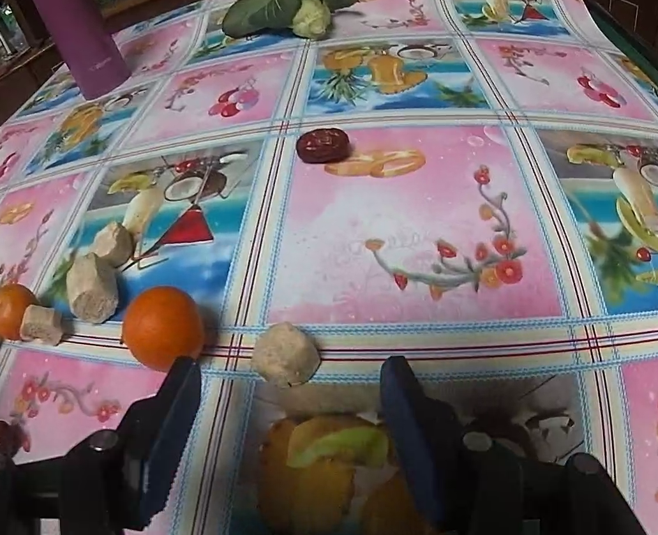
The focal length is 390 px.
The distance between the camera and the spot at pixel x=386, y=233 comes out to 176 millimetres.
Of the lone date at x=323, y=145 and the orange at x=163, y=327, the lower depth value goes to the orange.
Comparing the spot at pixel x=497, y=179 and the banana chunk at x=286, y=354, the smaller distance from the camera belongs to the banana chunk at x=286, y=354.
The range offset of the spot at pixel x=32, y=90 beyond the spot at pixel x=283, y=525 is 958 millimetres.
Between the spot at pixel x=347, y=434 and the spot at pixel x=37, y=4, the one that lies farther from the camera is the spot at pixel x=37, y=4.
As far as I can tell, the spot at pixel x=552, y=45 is 283 millimetres from the camera.
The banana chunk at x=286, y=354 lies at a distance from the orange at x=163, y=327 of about 45 millimetres.
